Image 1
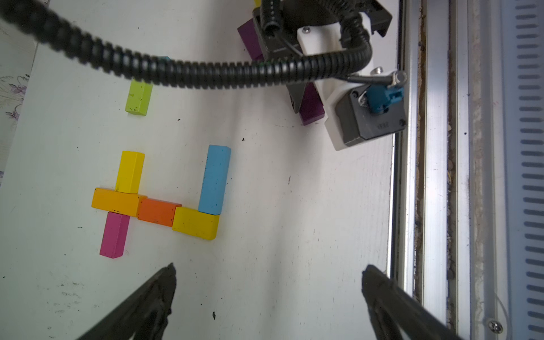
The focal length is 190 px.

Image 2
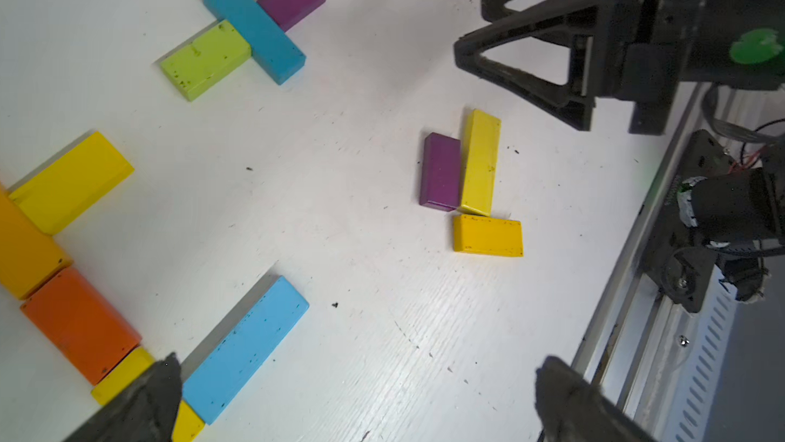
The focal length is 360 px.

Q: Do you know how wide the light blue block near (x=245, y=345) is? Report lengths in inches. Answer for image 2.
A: It's about 1.1 inches across.
